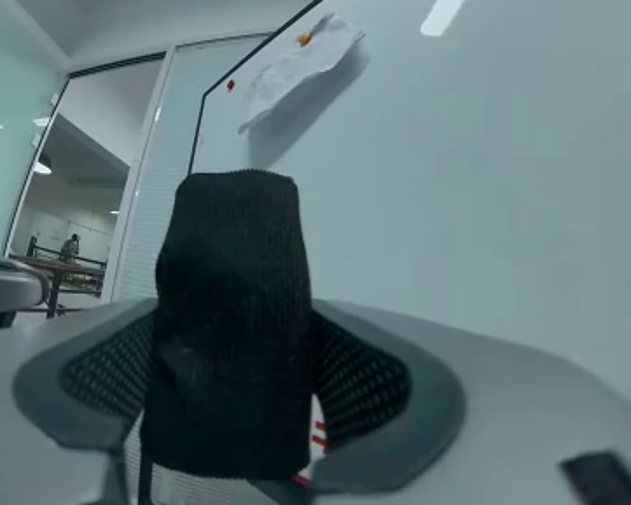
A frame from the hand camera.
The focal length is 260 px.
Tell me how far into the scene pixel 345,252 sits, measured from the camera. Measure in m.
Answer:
0.362 meters
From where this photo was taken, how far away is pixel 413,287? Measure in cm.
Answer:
30.6 centimeters
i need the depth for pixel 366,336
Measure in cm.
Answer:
9.1 centimeters
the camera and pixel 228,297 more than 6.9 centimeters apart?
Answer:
yes
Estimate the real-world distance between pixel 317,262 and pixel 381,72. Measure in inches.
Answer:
11.5 inches
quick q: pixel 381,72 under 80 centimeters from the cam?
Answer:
yes
